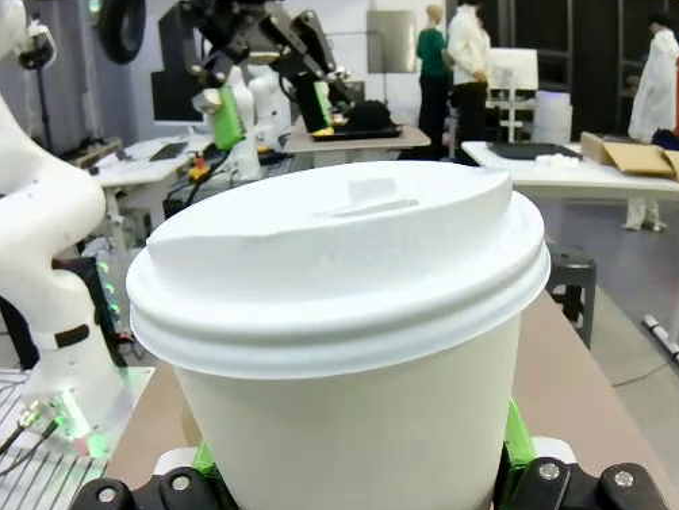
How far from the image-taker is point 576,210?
402.7 centimetres

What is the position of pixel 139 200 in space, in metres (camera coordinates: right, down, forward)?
(-0.950, -0.264, 2.218)

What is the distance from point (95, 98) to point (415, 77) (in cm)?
384.6

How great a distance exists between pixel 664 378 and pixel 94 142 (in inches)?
199.96

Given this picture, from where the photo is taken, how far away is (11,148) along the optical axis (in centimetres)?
55.8

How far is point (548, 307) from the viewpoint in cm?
73.0

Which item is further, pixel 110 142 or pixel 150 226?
pixel 110 142

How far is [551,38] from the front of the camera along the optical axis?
5842 millimetres

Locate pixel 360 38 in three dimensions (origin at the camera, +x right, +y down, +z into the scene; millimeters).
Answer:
(257, -2731, 5825)

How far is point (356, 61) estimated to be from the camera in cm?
593.4

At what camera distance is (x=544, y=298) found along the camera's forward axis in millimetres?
759

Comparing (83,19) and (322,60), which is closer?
(322,60)

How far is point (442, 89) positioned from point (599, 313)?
2.784 m

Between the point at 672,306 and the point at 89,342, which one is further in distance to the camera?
the point at 672,306

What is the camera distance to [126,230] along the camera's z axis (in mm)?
2247

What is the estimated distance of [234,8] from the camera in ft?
1.070

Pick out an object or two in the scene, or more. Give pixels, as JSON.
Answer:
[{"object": "cup", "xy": [348, 346]}]

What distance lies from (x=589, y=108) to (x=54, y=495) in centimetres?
729.3
